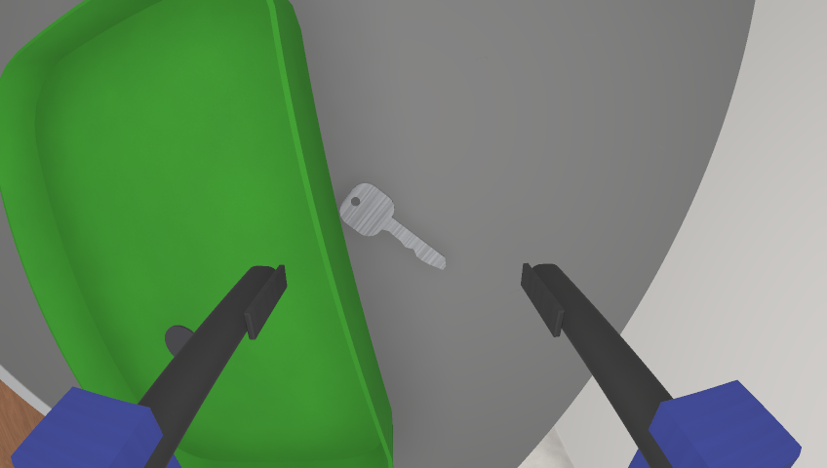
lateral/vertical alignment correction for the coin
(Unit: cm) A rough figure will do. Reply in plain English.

13 cm left and 5 cm down should do it.

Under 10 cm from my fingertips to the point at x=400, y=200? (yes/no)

yes

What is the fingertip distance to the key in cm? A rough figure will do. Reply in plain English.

approx 4 cm

